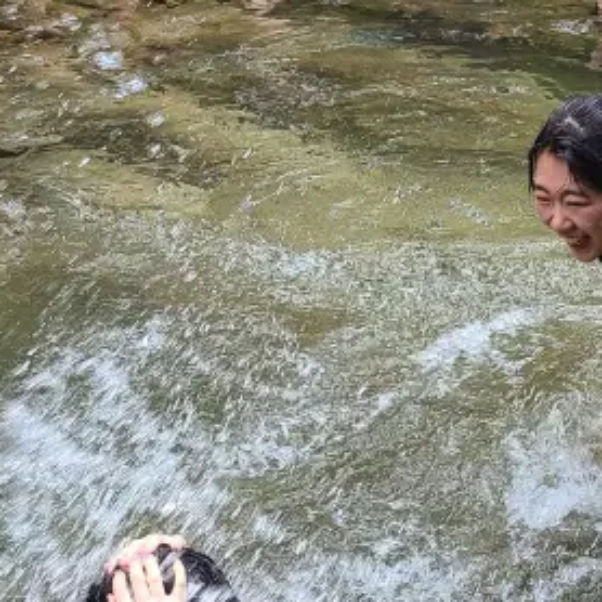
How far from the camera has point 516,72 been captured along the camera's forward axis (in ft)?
21.7

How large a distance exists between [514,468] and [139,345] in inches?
55.9

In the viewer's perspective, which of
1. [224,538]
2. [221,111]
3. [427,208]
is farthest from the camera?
[221,111]

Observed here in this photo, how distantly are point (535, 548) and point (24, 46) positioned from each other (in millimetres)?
5032

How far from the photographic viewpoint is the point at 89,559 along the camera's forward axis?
3.39 meters

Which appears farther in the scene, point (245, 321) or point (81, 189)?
point (81, 189)

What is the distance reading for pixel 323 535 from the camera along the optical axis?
3383 mm

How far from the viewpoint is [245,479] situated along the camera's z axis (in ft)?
12.0

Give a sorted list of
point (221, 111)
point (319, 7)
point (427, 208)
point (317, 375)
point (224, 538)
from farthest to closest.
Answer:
1. point (319, 7)
2. point (221, 111)
3. point (427, 208)
4. point (317, 375)
5. point (224, 538)

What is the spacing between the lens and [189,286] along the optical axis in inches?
184

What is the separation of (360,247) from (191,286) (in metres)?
0.68

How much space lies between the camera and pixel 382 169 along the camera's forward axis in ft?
18.1

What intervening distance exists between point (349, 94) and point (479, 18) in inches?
64.2

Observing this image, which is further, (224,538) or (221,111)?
(221,111)

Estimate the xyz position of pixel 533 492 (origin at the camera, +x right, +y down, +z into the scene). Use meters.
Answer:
(0.68, 0.56, 3.52)

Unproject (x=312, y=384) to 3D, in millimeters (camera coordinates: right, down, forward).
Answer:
(40, 274, 4043)

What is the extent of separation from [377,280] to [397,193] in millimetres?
771

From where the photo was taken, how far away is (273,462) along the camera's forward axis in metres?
3.71

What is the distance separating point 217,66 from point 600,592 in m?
4.49

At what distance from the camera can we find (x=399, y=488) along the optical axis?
11.6 ft

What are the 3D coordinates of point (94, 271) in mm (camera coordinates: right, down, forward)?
(-780, -106, 4797)

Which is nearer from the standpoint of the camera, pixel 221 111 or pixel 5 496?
pixel 5 496

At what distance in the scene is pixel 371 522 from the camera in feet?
11.2
